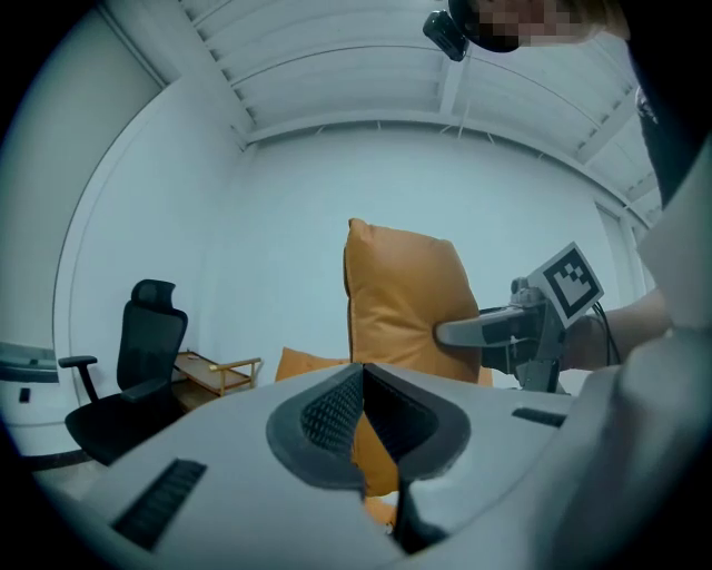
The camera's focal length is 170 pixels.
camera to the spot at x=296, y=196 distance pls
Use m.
1.120m
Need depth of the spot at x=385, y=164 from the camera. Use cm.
110.0cm
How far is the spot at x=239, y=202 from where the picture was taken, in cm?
118.5cm
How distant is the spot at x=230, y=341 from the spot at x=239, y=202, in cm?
112.2cm
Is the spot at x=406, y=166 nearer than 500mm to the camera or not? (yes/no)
no
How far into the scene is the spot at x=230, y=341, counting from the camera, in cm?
94.8cm
